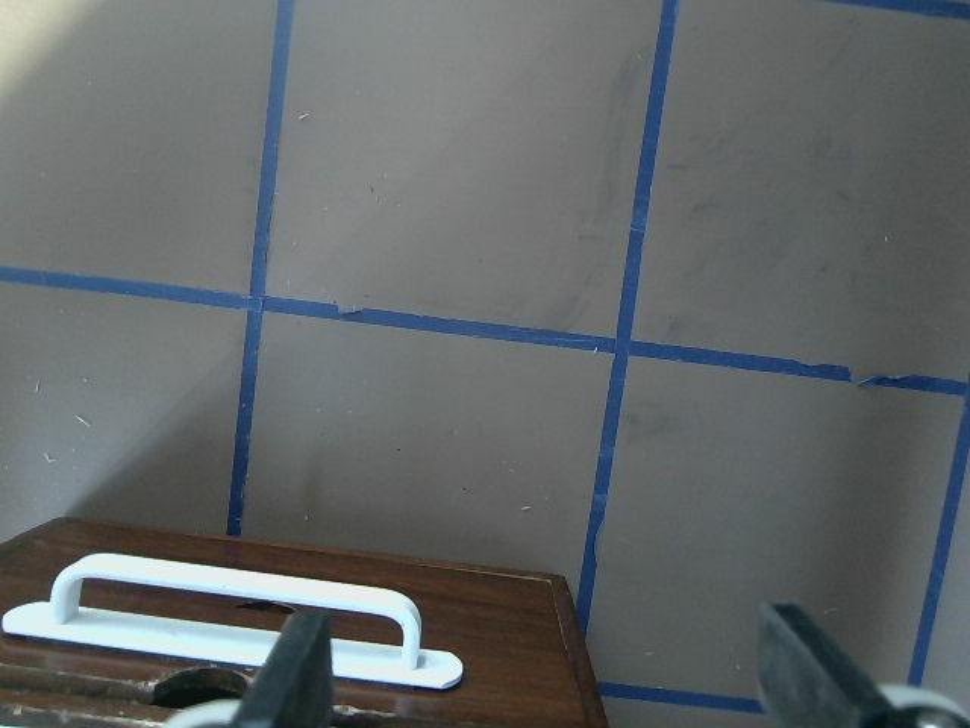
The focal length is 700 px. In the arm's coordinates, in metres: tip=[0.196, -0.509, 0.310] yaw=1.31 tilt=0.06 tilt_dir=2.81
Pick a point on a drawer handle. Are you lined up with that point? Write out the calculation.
Drawer handle: pixel (231, 581)
Spot straight below the gripper: (508, 435)
Error right in the picture ≈ -0.127 m
Error up in the picture ≈ -0.041 m
Picture right, in the arm's axes = (cos(yaw), sin(yaw)) = (cos(1.31), sin(1.31)) = (0.258, 0.966)
Picture up, in the arm's axes = (-sin(yaw), cos(yaw)) = (-0.966, 0.258)
Move = error right * picture right + error up * picture up = -0.127 * (0.258, 0.966) + (-0.041) * (-0.966, 0.258) = (0.007, -0.133) m
Goal = tip + move = (0.196, -0.509) + (0.007, -0.133) = (0.203, -0.642) m
Length of the move = sqrt(0.007^2 + (-0.133)^2) = 0.133 m
Lined up (within 0.02 m)? 0.133 >= 0.02, so no
